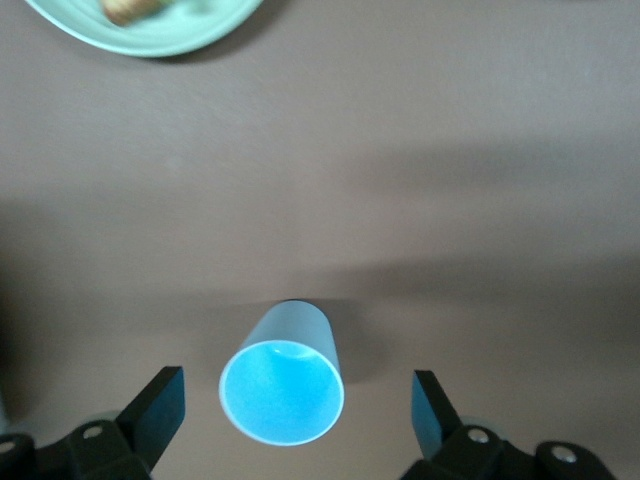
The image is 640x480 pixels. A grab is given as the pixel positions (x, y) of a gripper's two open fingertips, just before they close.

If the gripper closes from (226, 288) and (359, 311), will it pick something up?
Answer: No

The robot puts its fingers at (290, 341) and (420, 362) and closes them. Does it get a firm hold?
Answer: No

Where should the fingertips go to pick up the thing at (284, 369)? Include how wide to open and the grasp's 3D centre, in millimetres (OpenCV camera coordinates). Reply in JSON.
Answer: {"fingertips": [[222, 357], [351, 385]], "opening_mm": 90, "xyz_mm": [-25, 87, 264]}

